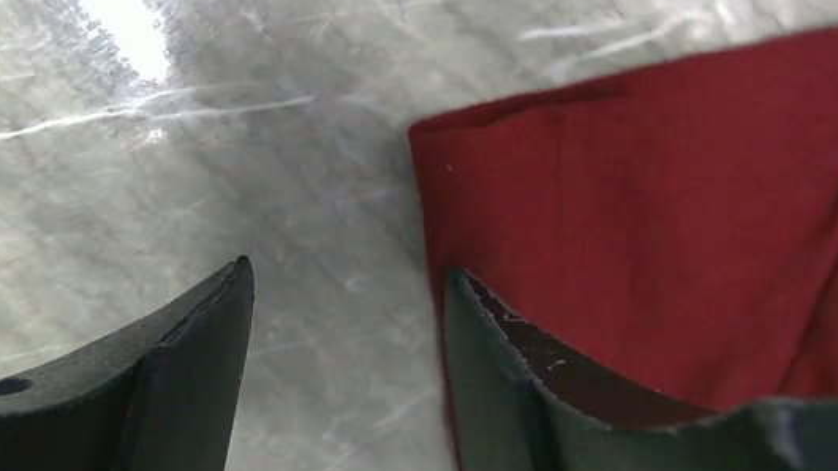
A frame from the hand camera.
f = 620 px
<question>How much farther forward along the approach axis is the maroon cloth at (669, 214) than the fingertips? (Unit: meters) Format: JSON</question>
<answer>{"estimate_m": 0.020}</answer>
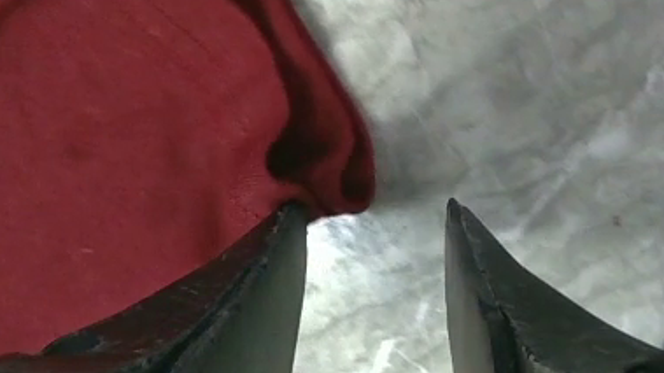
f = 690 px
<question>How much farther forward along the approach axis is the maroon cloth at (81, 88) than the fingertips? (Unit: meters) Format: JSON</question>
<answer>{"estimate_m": 0.023}</answer>
